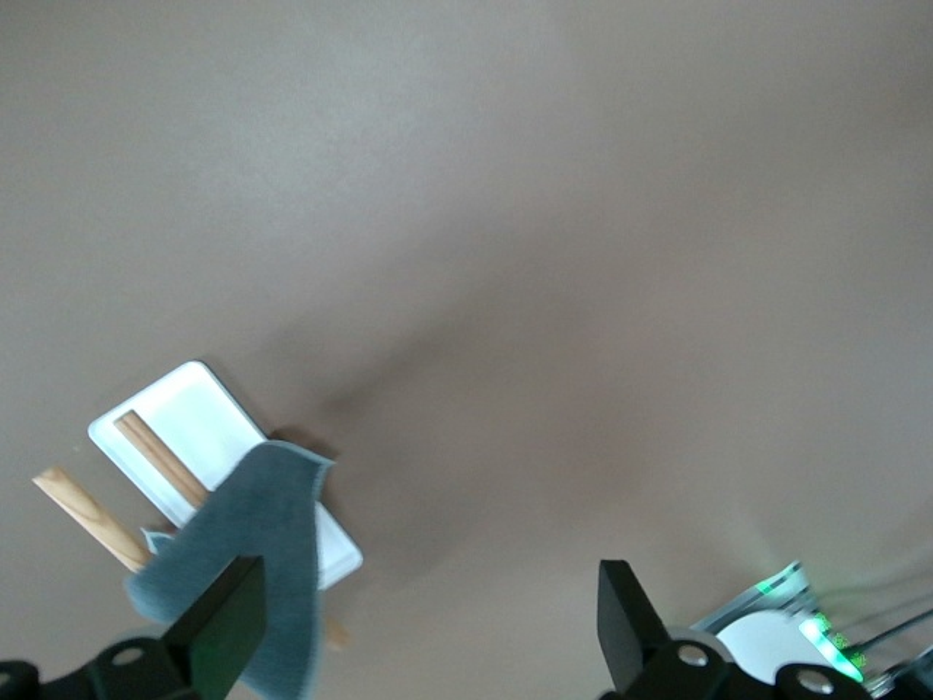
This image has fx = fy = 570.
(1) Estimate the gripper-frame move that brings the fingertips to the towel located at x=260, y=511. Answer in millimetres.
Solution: The hand-frame displacement from the fingertips to the towel located at x=260, y=511 is 129 mm left, 58 mm down and 203 mm forward.
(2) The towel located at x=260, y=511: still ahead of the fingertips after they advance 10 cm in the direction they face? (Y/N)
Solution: Y
